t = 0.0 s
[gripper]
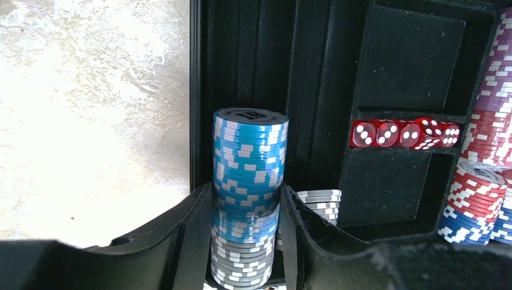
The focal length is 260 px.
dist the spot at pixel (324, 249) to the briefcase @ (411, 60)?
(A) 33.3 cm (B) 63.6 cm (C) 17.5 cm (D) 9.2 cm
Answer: (C) 17.5 cm
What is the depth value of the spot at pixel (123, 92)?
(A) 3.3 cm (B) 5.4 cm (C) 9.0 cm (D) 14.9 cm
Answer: (D) 14.9 cm
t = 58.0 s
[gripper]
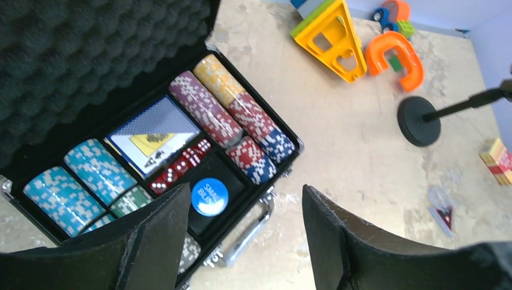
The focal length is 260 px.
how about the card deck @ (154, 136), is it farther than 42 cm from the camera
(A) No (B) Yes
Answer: (A) No
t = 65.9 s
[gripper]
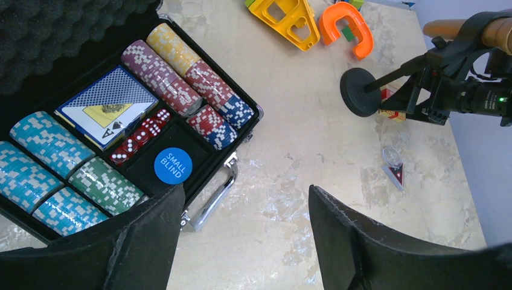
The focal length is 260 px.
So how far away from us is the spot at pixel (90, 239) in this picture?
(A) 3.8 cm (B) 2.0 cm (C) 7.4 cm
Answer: (C) 7.4 cm
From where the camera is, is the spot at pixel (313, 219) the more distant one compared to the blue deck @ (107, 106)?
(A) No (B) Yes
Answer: (A) No
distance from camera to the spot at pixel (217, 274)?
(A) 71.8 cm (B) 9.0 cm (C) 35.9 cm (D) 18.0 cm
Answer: (C) 35.9 cm
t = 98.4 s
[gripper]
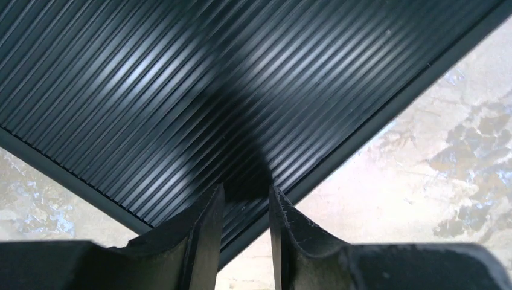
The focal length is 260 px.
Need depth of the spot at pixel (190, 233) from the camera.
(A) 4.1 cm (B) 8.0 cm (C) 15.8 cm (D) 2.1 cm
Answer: (B) 8.0 cm
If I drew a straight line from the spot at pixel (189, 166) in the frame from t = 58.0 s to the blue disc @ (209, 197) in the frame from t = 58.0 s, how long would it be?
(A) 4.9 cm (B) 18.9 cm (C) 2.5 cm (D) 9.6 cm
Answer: (A) 4.9 cm
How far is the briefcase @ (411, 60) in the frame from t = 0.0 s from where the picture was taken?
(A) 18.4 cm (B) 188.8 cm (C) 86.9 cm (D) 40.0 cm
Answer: (A) 18.4 cm
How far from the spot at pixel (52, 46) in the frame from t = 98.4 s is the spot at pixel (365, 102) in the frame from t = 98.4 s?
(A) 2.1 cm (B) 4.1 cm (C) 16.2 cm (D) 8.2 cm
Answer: (C) 16.2 cm
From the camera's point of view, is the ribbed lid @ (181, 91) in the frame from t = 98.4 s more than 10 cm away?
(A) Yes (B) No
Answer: (A) Yes
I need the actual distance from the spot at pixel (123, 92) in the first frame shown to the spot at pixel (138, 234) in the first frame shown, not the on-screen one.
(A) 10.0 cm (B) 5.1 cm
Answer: (A) 10.0 cm
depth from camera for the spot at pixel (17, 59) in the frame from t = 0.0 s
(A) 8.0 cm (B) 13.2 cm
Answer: (B) 13.2 cm
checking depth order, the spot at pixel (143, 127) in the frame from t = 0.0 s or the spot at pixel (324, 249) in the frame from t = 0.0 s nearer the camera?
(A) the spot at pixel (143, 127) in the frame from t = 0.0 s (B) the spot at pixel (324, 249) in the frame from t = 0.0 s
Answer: (B) the spot at pixel (324, 249) in the frame from t = 0.0 s
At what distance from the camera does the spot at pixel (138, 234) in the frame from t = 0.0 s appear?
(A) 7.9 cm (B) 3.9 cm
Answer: (A) 7.9 cm
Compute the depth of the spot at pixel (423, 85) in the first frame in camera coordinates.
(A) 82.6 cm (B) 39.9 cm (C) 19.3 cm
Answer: (C) 19.3 cm
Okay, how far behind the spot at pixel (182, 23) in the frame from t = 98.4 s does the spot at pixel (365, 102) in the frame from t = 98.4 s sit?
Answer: 2.0 cm.
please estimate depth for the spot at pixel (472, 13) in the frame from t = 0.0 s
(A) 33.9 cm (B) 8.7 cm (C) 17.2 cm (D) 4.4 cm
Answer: (C) 17.2 cm
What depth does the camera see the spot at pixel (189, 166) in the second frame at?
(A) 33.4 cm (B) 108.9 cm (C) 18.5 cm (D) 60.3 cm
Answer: (A) 33.4 cm
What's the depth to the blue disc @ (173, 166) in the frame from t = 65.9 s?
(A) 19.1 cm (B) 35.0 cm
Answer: (B) 35.0 cm
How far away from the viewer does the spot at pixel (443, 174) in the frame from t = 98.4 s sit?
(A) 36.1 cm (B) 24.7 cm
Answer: (B) 24.7 cm
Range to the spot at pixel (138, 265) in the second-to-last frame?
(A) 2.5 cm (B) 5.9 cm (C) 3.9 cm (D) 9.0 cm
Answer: (D) 9.0 cm
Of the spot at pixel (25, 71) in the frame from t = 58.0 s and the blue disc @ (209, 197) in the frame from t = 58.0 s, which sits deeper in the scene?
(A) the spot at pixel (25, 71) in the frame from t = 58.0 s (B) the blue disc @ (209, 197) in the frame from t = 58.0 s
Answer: (B) the blue disc @ (209, 197) in the frame from t = 58.0 s
